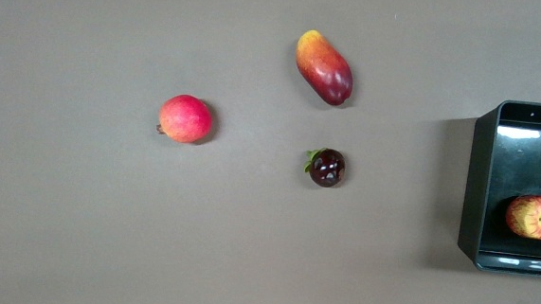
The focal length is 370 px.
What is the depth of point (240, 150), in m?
0.63
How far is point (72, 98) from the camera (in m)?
0.64
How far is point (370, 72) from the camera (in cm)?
60.0
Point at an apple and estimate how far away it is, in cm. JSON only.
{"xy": [533, 216], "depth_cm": 54.4}
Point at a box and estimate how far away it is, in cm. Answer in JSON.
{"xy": [523, 154], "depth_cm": 59.9}
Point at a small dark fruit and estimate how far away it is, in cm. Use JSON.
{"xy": [325, 165], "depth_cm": 57.2}
